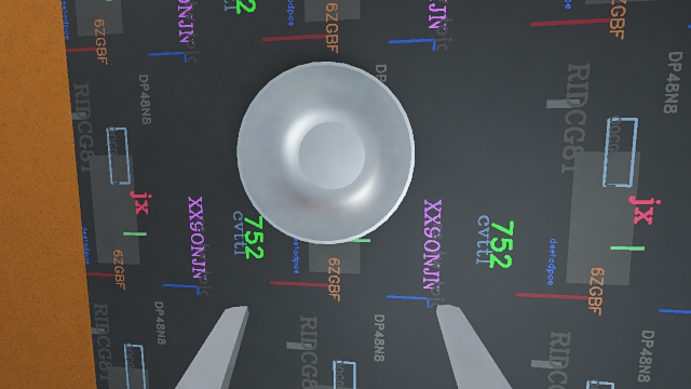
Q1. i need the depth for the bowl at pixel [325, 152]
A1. ~35.0 cm

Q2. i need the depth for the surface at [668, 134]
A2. ~30.8 cm

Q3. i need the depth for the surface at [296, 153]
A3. ~35.4 cm

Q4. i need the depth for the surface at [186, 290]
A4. ~39.5 cm

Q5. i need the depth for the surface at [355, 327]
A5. ~37.1 cm

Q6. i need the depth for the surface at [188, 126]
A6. ~37.2 cm

